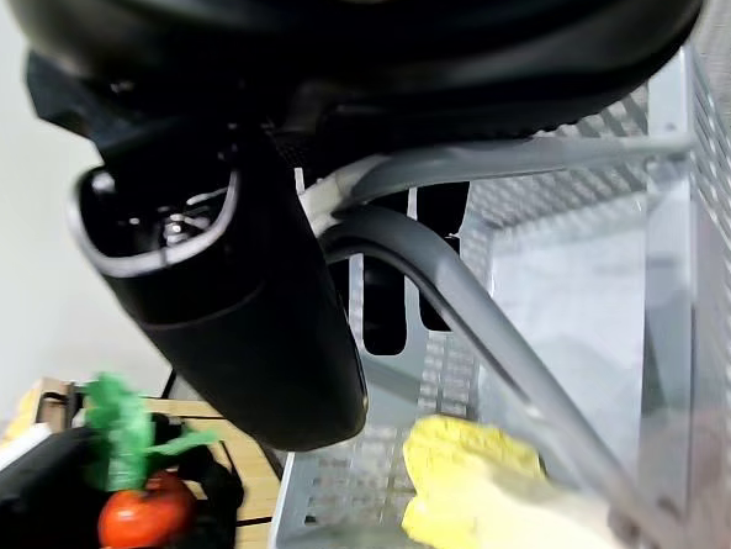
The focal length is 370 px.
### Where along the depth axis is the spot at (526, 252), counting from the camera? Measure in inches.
15.1 inches

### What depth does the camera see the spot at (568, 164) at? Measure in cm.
12.0 centimeters

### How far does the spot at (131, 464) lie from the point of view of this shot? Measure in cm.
15.7 centimeters

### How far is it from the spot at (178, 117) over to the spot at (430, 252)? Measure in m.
0.062 meters

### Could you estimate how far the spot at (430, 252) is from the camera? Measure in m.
0.094 meters

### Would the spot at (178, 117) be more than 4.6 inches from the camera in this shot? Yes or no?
no

